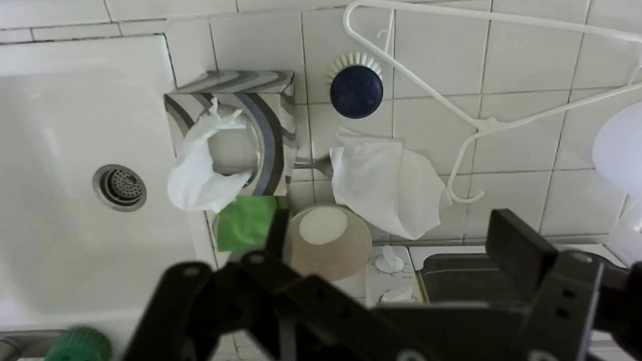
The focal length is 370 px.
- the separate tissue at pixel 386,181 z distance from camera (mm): 519
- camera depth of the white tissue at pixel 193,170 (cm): 30.6
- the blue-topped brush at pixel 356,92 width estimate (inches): 2.3
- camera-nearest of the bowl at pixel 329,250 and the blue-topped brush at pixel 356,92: blue-topped brush
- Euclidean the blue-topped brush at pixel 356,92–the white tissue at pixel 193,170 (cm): 19.3
